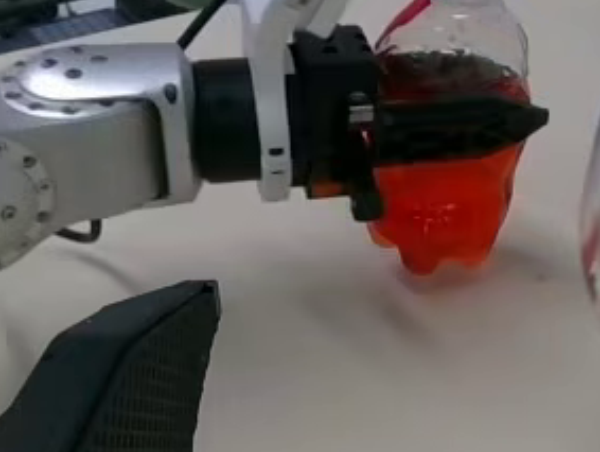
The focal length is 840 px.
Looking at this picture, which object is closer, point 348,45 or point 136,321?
point 136,321

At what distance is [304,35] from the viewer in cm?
31.9

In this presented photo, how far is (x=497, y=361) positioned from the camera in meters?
0.325

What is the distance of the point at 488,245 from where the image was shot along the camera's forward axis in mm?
375

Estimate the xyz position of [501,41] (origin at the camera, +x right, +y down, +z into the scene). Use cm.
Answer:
(8.5, -7.8, 34.5)

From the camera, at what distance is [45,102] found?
301mm

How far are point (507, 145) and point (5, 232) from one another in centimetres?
19.6

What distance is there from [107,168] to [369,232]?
0.393ft

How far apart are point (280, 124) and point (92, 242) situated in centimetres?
14.7

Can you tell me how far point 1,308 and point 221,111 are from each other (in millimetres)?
144

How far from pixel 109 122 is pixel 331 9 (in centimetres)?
9.0

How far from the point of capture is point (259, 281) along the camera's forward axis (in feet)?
1.252

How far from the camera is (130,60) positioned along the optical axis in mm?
319

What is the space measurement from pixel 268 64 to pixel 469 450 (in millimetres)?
157

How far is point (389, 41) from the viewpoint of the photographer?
34.8 cm

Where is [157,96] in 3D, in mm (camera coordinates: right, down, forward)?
(-50, -46, 309)

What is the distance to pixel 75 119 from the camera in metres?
0.297

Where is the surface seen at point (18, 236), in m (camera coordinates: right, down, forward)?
(-0.096, 0.004, 0.302)

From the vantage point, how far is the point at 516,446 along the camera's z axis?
0.959ft
